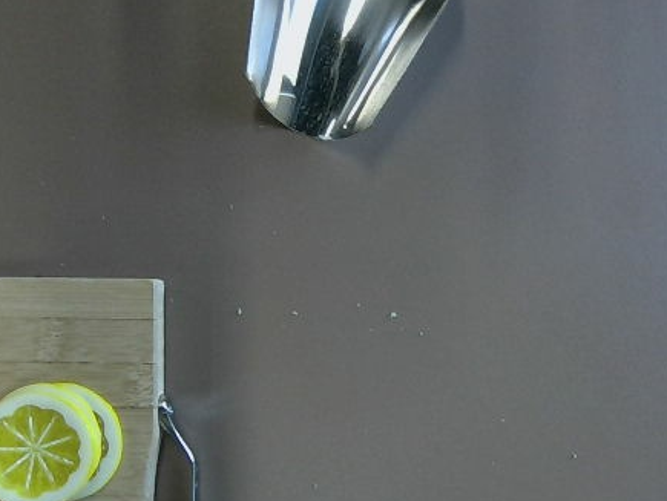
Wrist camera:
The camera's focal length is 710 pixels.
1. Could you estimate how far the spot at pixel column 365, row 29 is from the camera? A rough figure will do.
0.36 metres
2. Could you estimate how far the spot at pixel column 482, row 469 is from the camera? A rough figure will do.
0.37 metres
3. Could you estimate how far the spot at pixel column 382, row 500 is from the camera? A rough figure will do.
0.37 metres
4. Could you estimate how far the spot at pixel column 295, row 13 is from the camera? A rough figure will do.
0.36 metres
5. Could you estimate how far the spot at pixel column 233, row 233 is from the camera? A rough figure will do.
0.38 metres
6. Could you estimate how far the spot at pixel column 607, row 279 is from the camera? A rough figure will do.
0.37 metres
